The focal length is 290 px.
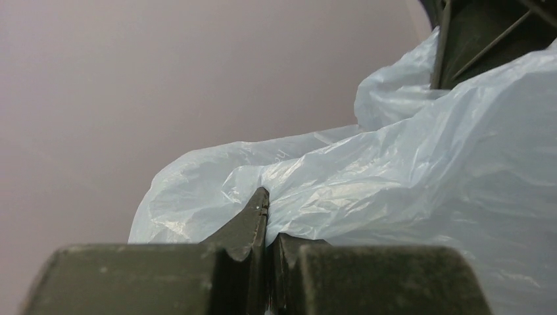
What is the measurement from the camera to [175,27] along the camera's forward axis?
545 mm

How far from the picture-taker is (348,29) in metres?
0.688

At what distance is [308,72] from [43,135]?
545 mm

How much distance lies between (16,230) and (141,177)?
0.232 m

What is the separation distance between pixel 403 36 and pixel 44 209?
0.911m

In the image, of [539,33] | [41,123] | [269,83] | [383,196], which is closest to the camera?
[383,196]

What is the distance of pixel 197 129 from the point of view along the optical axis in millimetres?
591

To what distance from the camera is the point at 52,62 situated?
1.588ft

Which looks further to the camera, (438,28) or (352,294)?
(438,28)

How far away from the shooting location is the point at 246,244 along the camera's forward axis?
77 millimetres

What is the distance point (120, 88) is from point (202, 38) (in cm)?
18.6

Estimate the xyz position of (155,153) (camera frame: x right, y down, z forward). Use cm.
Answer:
(-24.6, -0.8, 56.3)

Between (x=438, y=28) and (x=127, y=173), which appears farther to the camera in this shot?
(x=127, y=173)

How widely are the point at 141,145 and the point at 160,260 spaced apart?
581 mm

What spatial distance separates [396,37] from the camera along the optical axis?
758mm

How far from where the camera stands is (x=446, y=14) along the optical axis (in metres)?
0.178

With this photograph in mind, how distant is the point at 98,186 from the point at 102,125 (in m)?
0.117

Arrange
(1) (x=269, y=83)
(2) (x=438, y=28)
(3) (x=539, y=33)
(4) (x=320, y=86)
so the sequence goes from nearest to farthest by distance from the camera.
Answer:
1. (3) (x=539, y=33)
2. (2) (x=438, y=28)
3. (1) (x=269, y=83)
4. (4) (x=320, y=86)

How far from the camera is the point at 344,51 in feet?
2.294

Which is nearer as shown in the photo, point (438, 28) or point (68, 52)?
point (438, 28)

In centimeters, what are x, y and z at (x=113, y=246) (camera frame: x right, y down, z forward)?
(-2.0, 1.1, 3.3)

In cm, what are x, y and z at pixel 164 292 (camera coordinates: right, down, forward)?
(-1.2, 1.4, 3.0)

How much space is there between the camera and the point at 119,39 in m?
0.514
